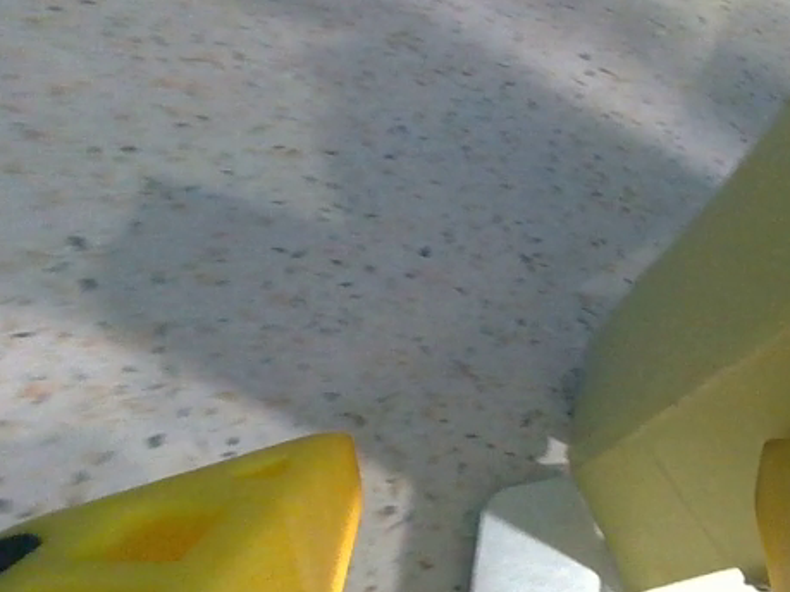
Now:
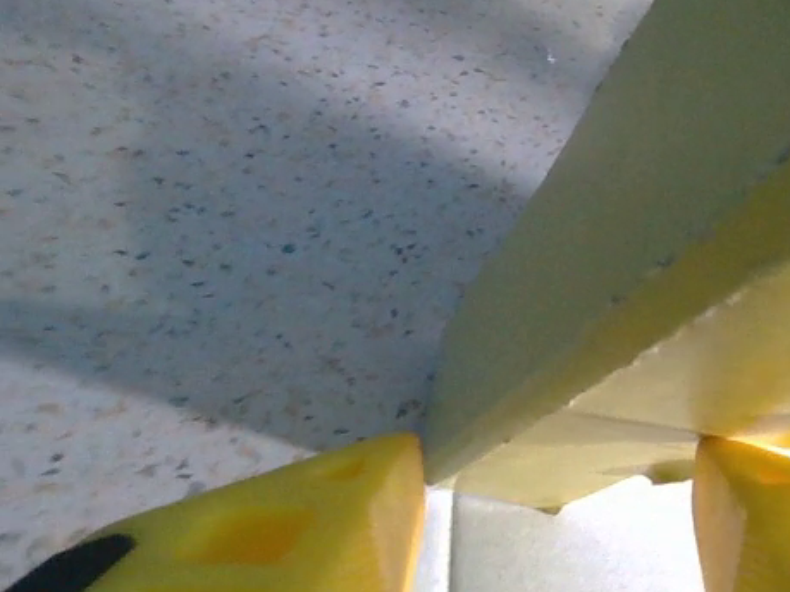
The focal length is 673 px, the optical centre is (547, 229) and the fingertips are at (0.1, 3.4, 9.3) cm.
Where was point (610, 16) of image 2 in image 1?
[735, 10]
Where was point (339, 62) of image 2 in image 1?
[471, 60]
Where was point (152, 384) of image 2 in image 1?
[307, 378]
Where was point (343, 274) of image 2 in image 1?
[474, 280]
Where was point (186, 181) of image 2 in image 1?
[335, 181]
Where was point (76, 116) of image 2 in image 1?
[239, 114]
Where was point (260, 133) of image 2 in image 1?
[400, 133]
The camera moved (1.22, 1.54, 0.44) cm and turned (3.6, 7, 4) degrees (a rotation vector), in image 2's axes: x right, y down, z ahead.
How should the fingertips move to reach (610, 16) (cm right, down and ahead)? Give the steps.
Same point in image 1: (735, 10)
Lens distortion: small
Corrected for the turn = (735, 10) rotated by (-3.6, -7, -4) degrees = (633, 51)
Parallax in y = 51 − 16 = 35 px
Pixels from centre = 51 − 229 = -178 px
Depth = (focal length × move down − pixels from centre × move ahead) / parallax = (673 × 1.54 − (-178) × 0.44) / 35 = (1036.42 − (-78.32)) / 35 = 1114.74 / 35 = 31.8 cm
Right of the camera = (x − centre x) × depth / focal length = (610 − 547) × 31.8 / 673 = 3.0 cm
Down from the camera = (y − centre y) × depth / focal length = (16 − 229) × 31.8 / 673 = -10.1 cm
Offset = (right, down, depth) − fingertips = (3.0, -10.1, 31.8) − (0.1, 3.4, 9.3) = (2.9, -13.5, 22.5) cm
Between the fingers? no
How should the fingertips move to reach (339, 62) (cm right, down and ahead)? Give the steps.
Same point in image 1: (471, 60)
Lens distortion: small
Corrected for the turn = (471, 60) rotated by (-3.6, -7, -4) degrees = (377, 110)
Parallax in y = 110 − 62 = 48 px
Pixels from centre = 110 − 229 = -119 px
Depth = (focal length × move down − pixels from centre × move ahead) / parallax = (673 × 1.54 − (-119) × 0.44) / 48 = (1036.42 − (-52.36)) / 48 = 1088.78 / 48 = 22.7 cm
Right of the camera = (x − centre x) × depth / focal length = (339 − 547) × 22.7 / 673 = -7.0 cm
Down from the camera = (y − centre y) × depth / focal length = (62 − 229) × 22.7 / 673 = -5.6 cm
Offset = (right, down, depth) − fingertips = (-7.0, -5.6, 22.7) − (0.1, 3.4, 9.3) = (-7.1, -9.0, 13.4) cm
Between the fingers? no
